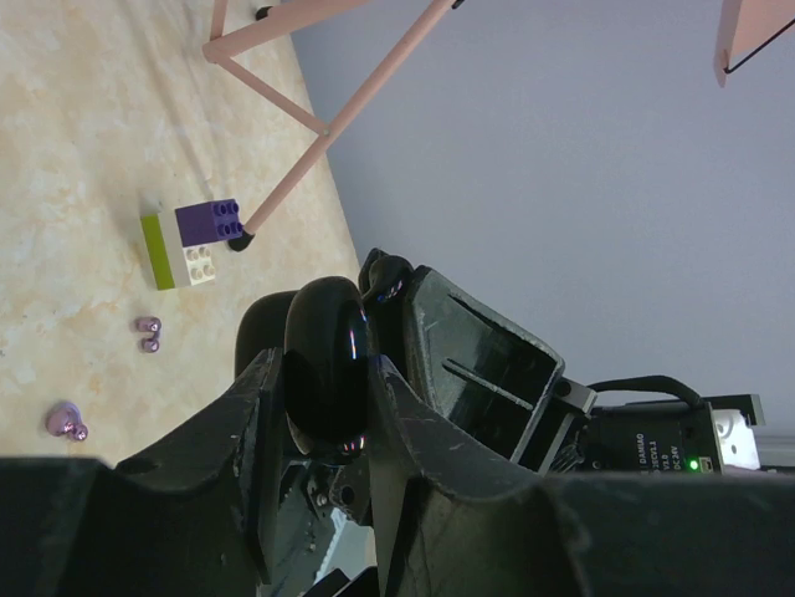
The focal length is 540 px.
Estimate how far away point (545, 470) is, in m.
0.22
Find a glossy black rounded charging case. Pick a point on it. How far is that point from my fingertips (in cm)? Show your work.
Where the fingertips would meet: pixel (323, 368), depth ≈ 14.9 cm
Glossy black rounded charging case: pixel (324, 355), depth ≈ 13.7 cm
Forward = object depth - fingertip depth = 13.7 - 14.9 = -1.2 cm
Right of the fingertips ≈ 0.0 cm
Down from the fingertips ≈ -0.5 cm
Straight-line distance = √(forward² + right² + down²) = √((-1.2)² + 0.0² + (-0.5)²) = 1.3 cm
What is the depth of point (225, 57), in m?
0.51
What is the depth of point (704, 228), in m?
0.71
